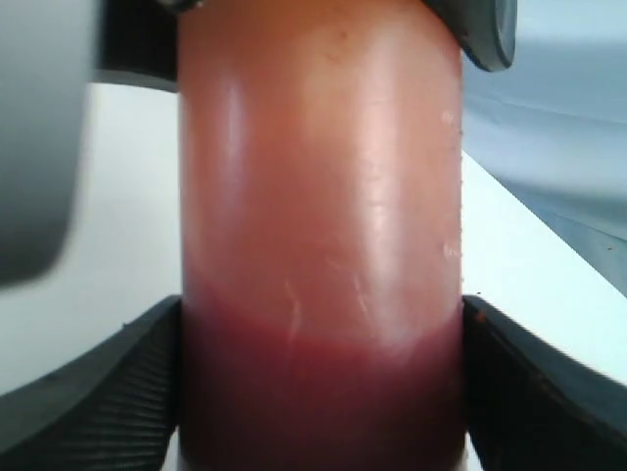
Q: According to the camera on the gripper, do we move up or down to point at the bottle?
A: up
